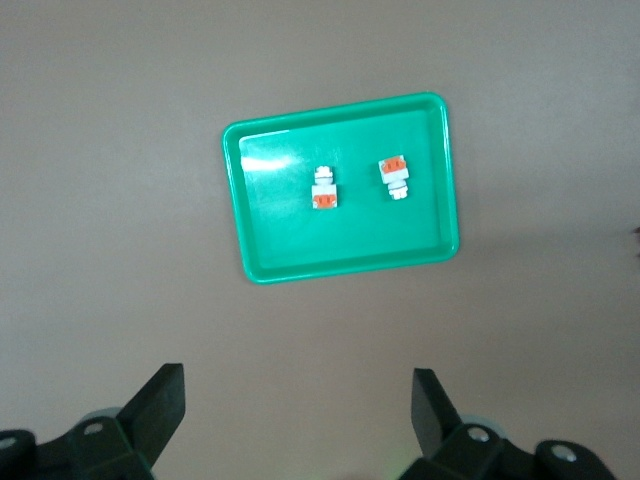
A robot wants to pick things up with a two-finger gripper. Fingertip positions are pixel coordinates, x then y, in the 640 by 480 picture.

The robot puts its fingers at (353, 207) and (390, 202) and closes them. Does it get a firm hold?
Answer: No

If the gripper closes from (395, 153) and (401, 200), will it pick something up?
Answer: Yes

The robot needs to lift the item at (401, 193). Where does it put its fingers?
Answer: [[375, 183], [412, 173]]

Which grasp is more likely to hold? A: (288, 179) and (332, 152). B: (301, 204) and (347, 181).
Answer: B

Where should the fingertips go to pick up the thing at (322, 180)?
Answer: [[306, 188], [342, 186]]

